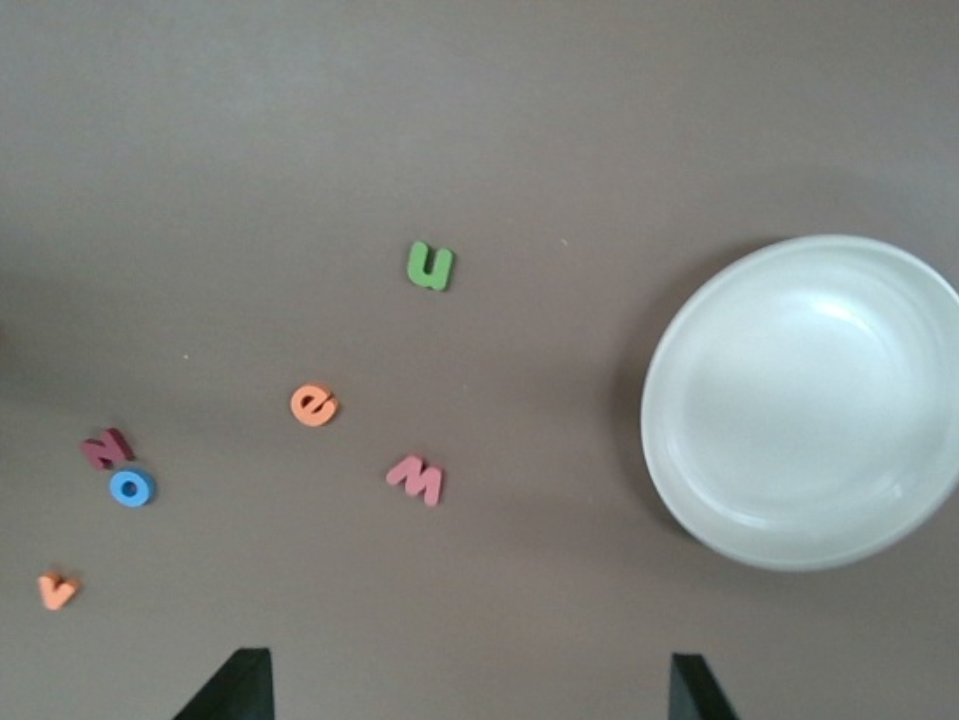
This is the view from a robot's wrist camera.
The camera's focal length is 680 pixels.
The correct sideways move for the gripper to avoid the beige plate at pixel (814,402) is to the left.
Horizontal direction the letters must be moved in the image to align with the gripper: right.
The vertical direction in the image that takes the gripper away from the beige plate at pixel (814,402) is down.
